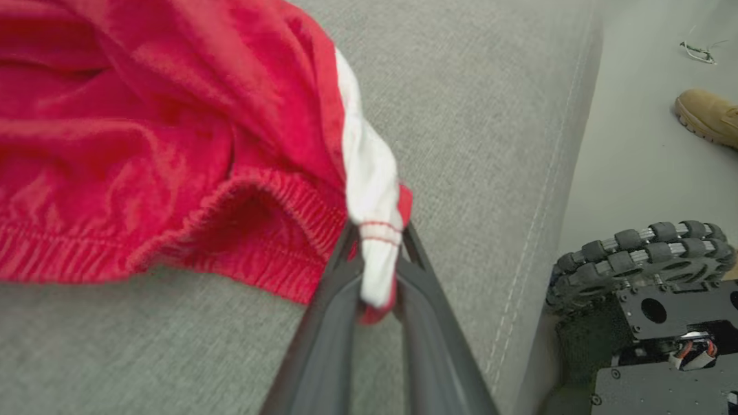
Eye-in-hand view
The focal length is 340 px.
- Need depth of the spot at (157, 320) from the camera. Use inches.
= 4.3
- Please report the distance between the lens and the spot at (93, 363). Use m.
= 0.100
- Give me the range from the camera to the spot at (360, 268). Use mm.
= 79
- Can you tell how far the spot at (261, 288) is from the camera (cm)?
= 12.2
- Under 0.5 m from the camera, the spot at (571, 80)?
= Yes.
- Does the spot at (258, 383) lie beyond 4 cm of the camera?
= Yes.
